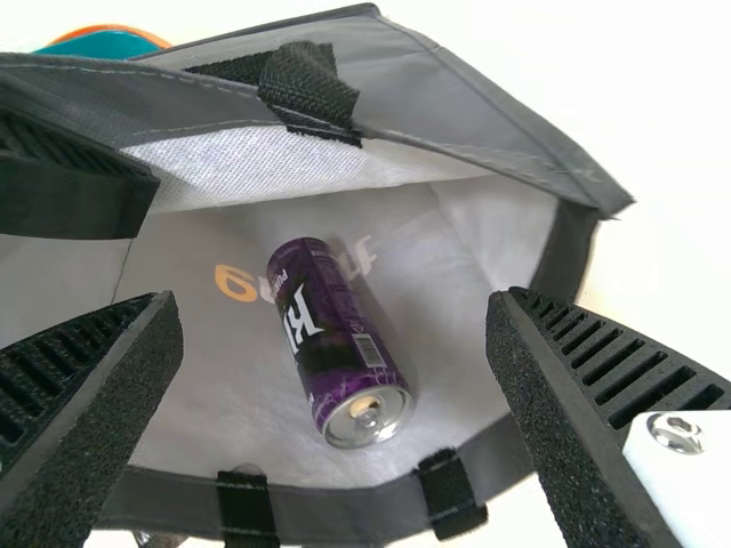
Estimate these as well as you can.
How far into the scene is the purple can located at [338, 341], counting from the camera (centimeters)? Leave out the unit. 26.7
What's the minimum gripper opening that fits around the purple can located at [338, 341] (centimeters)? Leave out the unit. 5.2
